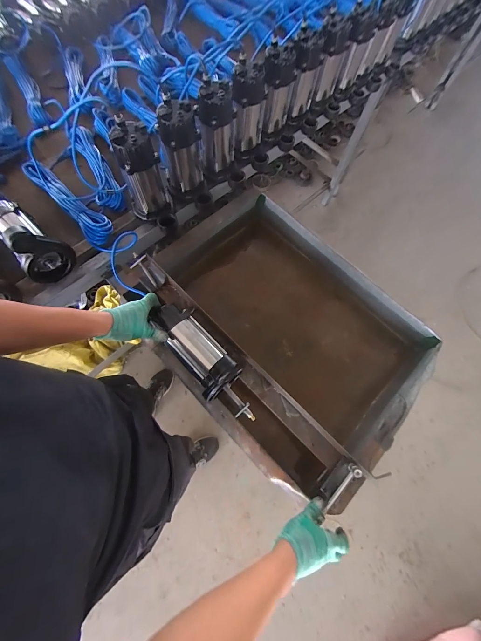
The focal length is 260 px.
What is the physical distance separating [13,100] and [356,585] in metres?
2.319

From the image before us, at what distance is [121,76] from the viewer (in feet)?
3.037

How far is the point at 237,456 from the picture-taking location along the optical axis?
50.05 inches

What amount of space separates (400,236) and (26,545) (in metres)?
2.155

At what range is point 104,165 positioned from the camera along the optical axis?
792mm

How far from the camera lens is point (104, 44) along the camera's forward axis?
0.939 meters

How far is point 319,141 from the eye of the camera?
1.872 metres

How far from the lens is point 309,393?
0.822 m

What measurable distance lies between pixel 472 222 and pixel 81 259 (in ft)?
7.772

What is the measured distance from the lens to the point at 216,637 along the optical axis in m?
0.314

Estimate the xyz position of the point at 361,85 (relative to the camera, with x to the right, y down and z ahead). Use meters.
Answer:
(0.461, -0.895, 1.000)

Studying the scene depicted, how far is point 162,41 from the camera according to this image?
1.022 meters

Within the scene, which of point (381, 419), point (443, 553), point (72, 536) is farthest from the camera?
point (443, 553)

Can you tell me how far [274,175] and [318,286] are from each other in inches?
49.51

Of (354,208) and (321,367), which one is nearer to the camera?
(321,367)

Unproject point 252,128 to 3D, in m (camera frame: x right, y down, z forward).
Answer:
(0.036, -0.586, 0.799)

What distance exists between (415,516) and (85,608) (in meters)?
1.566

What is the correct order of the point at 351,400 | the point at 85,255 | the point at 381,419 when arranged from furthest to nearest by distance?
the point at 351,400 > the point at 85,255 > the point at 381,419

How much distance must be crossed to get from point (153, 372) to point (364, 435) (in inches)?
43.61

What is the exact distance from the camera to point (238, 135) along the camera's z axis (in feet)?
2.557

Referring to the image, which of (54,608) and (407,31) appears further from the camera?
(407,31)

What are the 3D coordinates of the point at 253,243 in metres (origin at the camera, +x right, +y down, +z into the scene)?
(0.048, -0.281, 0.956)

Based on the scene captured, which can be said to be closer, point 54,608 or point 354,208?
point 54,608
